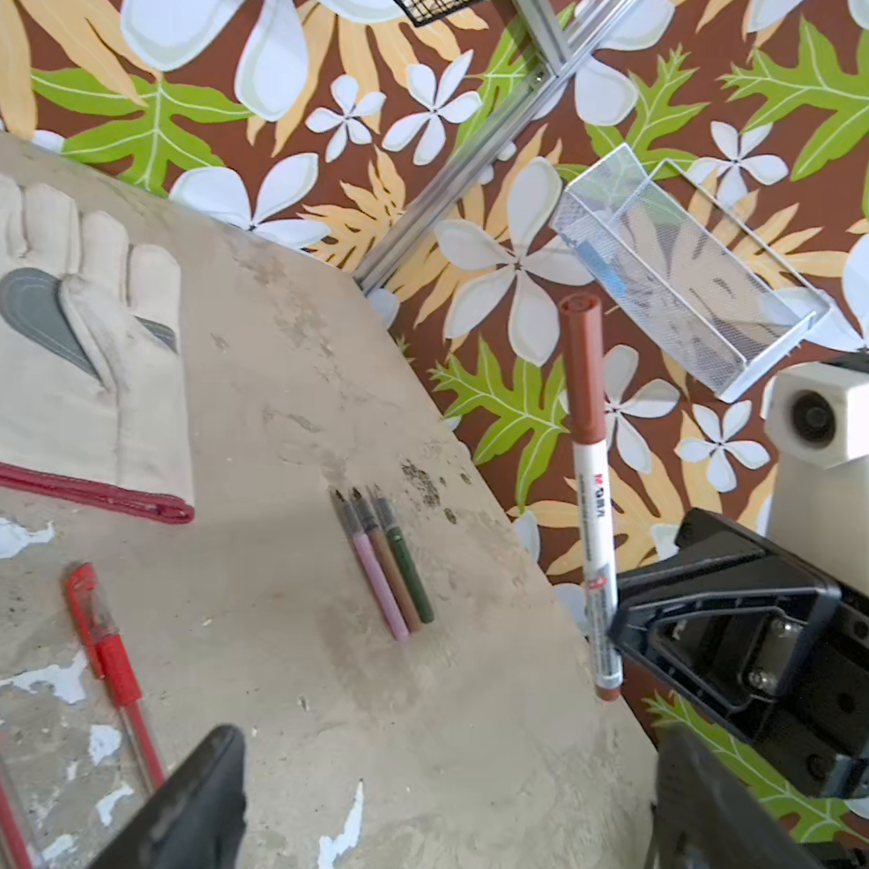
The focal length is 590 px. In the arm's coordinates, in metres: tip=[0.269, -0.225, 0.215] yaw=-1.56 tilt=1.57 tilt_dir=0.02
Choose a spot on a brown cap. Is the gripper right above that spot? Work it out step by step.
Brown cap: pixel (587, 364)
Where the gripper would land: below the image
Offset right in the image ~ 0.011 m
Offset up in the image ~ 0.101 m
Image right, in the arm's axes = (cos(yaw), sin(yaw)) = (cos(-1.56), sin(-1.56)) = (0.011, -1.000)
Image up, in the arm's axes = (-sin(yaw), cos(yaw)) = (1.000, 0.011)
Move = offset right * image right + offset up * image up = 0.011 * (0.011, -1.000) + 0.101 * (1.000, 0.011) = (0.101, -0.010) m
New position = tip + move = (0.269, -0.225) + (0.101, -0.010) = (0.370, -0.235) m
Length of the move = sqrt(0.101**2 + (-0.010)**2) = 0.101 m
Lined up (within 0.02 m)? 0.101 >= 0.02, so no
